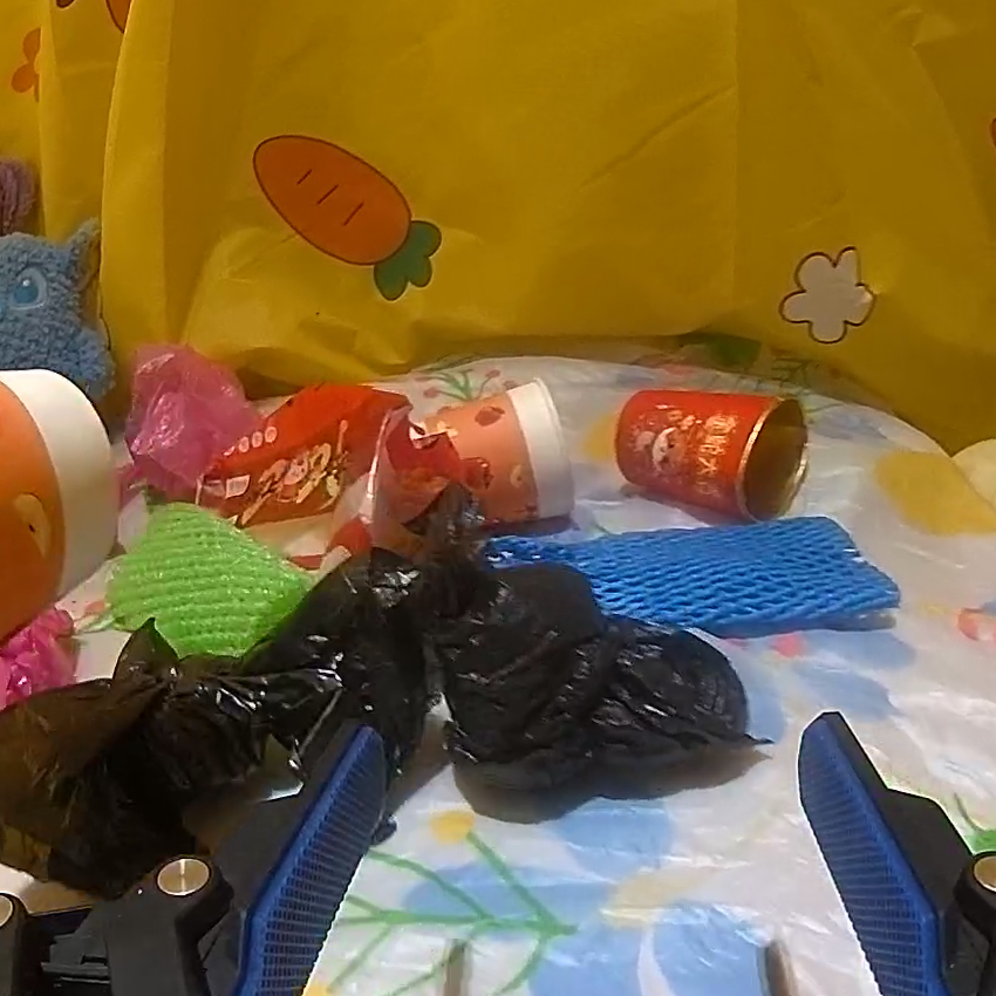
Question: If you stuck a marker halfway between the blue toy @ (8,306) and the paper cup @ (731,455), which side of the marker would the paper cup be on, right or left?
a: right b: left
Answer: a

Question: Swinging the camera to the left, is the paper cup lost from view earlier or later than the middle of the current shot?
a: earlier b: later
Answer: a

Question: If the camera pans left, will the blue toy drift toward the middle of the frame?
a: no b: yes
Answer: b

